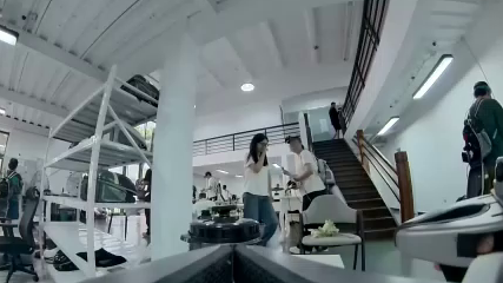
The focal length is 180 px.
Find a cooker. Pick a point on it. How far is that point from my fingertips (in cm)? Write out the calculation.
Where the fingertips would meet: pixel (242, 241), depth ≈ 11.0 cm
Cooker: pixel (225, 232), depth ≈ 51.5 cm
Forward = object depth - fingertip depth = 51.5 - 11.0 = 40.5 cm
Right of the fingertips ≈ -2.1 cm
Down from the fingertips ≈ 16.9 cm
Total distance = sqrt(forward^2 + right^2 + down^2) = sqrt(40.5^2 + (-2.1)^2 + 16.9^2) = 43.9 cm
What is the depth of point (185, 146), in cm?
140.9
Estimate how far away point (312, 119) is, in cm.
652.7
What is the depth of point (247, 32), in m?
5.001
